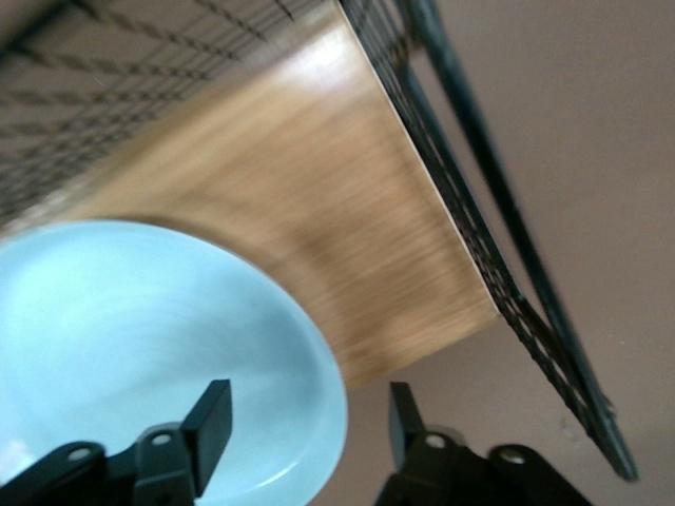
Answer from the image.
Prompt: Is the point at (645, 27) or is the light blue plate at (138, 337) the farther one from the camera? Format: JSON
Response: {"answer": "point at (645, 27)"}

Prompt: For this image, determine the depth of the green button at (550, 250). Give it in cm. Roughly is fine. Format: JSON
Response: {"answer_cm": null}

